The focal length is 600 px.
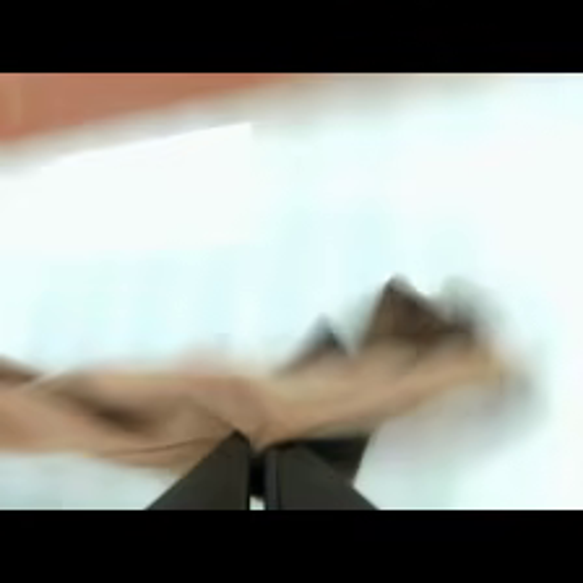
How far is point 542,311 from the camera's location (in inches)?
20.64

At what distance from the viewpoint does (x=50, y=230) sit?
2.380ft

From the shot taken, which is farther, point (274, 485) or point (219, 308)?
point (219, 308)

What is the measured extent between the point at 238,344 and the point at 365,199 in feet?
0.650

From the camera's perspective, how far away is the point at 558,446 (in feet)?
1.582

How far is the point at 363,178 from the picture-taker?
627mm

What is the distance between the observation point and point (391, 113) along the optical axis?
66.5cm

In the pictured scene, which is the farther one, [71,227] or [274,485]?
[71,227]

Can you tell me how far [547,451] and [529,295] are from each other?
13.8 centimetres

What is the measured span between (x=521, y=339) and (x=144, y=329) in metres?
0.368

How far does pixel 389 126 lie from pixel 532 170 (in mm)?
160

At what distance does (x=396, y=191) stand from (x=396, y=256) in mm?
71

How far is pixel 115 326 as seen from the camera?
2.147ft

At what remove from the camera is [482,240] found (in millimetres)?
559

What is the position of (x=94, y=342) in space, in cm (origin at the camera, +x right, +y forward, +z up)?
(-17.2, 64.8, -2.0)

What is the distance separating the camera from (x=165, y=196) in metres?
0.694

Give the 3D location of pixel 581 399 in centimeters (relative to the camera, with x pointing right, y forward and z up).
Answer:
(26.8, 48.9, -6.2)

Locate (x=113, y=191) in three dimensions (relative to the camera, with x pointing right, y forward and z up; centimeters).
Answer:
(-16.9, 72.0, 16.0)

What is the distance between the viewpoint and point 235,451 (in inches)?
6.57

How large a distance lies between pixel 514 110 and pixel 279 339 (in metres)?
0.344
